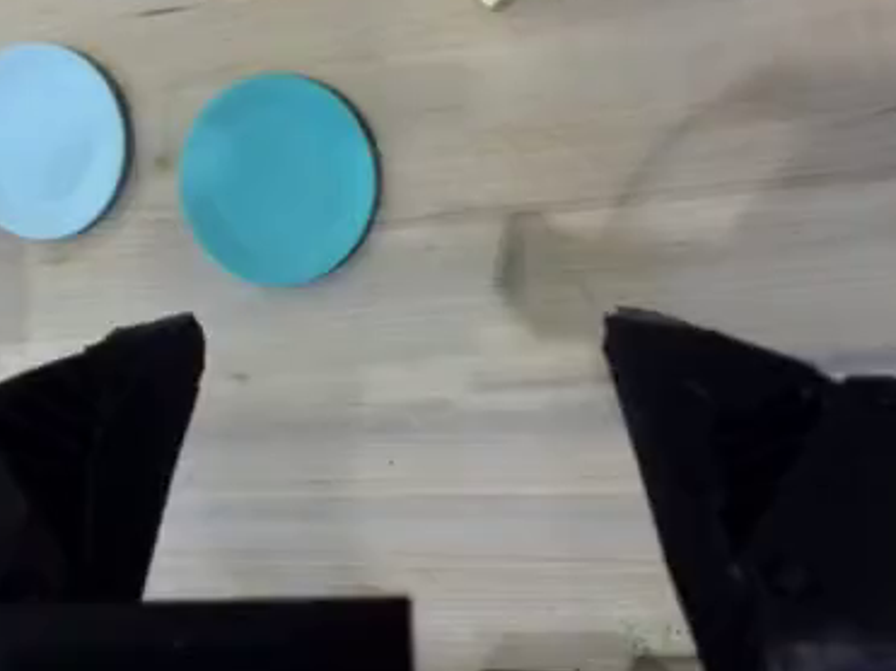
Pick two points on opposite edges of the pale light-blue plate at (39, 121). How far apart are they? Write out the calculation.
Physical span ≈ 11.5 cm
Opposite edges: (43, 44), (43, 240)
Span in pixels = 240 - 44 = 196 px
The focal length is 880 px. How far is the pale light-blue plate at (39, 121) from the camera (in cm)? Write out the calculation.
Distance from the camera = focal length × physical span / span in pixels = 880 × 11.5 / 196 = 51.6 cm
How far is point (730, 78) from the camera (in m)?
0.421
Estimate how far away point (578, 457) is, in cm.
45.8
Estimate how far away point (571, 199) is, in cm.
44.7
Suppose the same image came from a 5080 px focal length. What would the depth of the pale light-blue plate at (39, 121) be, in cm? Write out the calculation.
Distance from the camera = focal length × physical span / span in pixels = 5080 × 11.5 / 196 = 298.1 cm
